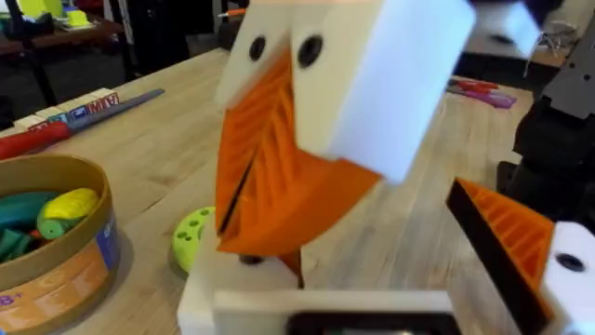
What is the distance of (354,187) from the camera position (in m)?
0.109

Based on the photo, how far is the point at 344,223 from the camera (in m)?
0.407

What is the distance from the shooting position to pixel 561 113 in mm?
335

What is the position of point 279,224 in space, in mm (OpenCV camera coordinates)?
(-5, 18, 117)

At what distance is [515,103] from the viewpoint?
73.8cm

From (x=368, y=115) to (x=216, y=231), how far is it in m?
0.082

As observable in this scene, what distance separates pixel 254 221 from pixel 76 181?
10.96 inches

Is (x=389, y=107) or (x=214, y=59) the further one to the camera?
(x=214, y=59)

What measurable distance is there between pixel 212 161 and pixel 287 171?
394mm

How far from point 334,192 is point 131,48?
3.203m

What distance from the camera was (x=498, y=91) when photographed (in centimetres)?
76.9

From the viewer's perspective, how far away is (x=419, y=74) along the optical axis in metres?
0.099

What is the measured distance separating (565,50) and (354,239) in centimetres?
190.4

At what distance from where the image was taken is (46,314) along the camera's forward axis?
0.260m

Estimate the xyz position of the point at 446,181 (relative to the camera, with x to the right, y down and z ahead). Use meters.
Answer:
(0.219, 0.016, 0.489)

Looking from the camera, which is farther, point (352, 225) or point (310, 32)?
point (352, 225)

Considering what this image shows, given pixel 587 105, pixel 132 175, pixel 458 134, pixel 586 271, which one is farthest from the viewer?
pixel 458 134

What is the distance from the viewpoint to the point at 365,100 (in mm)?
95

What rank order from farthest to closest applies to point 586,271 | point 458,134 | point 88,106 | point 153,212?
point 458,134 → point 88,106 → point 153,212 → point 586,271

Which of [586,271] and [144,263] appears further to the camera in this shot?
[144,263]

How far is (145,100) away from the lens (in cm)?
63.2

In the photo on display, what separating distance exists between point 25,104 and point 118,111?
7.805 feet

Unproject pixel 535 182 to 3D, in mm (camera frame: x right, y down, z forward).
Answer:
(275, 13, 386)
